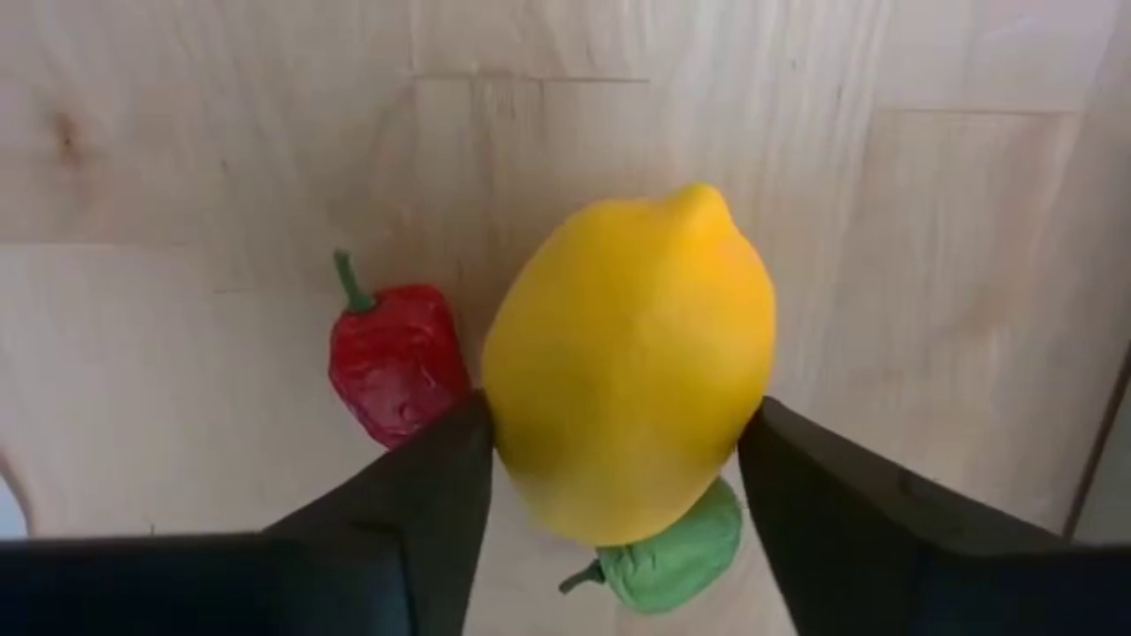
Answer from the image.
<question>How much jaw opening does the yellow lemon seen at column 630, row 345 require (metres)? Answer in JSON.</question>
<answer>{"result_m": 0.049}</answer>
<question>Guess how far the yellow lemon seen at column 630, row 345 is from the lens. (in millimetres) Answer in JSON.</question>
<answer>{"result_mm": 86}</answer>
